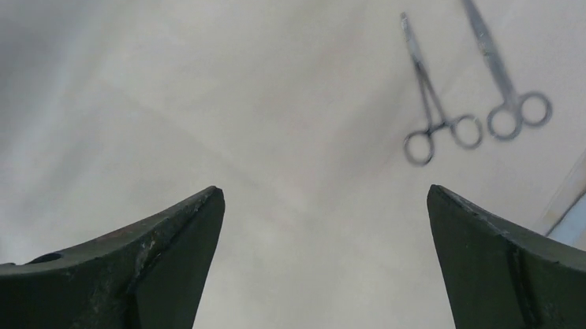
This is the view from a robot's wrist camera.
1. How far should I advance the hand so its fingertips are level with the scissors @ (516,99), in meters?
Roughly 0.127 m.
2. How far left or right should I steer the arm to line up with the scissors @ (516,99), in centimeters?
15.4 cm right to line up with the scissors @ (516,99).
